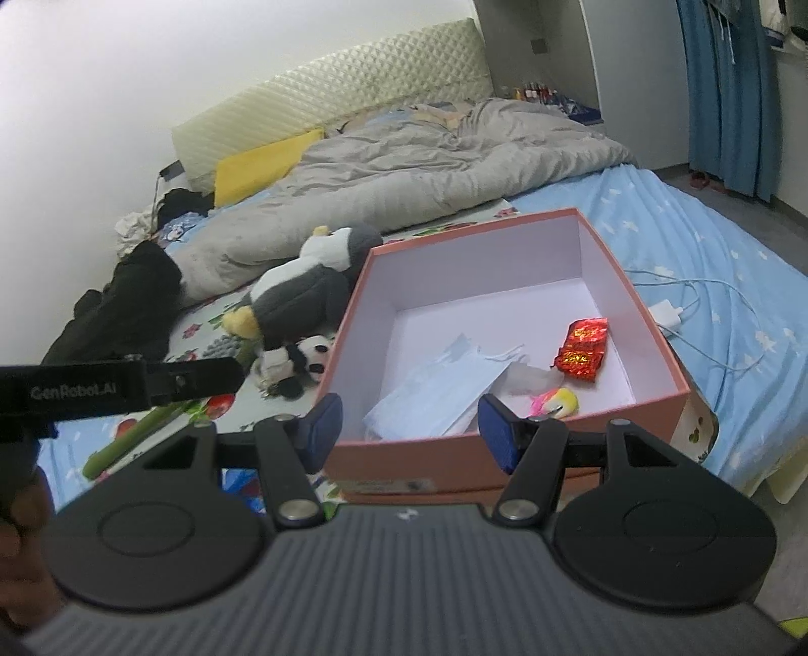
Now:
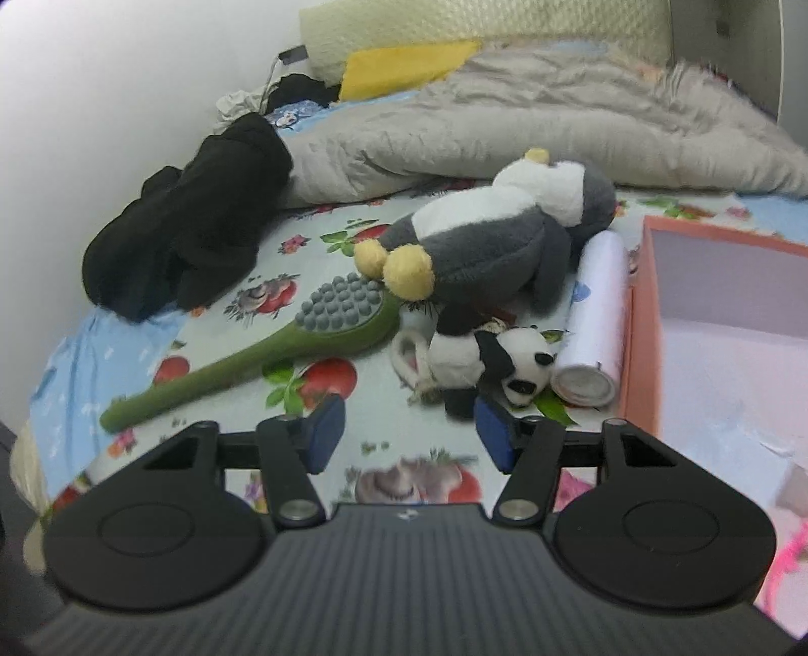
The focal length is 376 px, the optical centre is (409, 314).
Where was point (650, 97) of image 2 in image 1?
[439, 146]
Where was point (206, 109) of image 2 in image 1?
[107, 233]
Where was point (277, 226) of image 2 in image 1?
[180, 321]
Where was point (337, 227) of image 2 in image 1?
[218, 312]
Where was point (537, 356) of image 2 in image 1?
[316, 347]
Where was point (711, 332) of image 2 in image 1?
[456, 304]
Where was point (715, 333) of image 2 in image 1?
[459, 304]
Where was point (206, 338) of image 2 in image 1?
hidden
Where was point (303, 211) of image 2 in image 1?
[196, 306]
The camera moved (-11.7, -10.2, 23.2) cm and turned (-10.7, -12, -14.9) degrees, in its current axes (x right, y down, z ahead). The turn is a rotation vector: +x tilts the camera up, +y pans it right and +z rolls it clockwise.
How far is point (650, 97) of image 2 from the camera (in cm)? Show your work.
Match in image 1: (439, 146)
Lens distortion: too large to triangulate
Depth by eye ≈ 60.3 cm
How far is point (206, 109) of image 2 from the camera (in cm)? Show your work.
Match in image 1: (107, 233)
Lens distortion: too large to triangulate
Depth by eye ≈ 147.8 cm
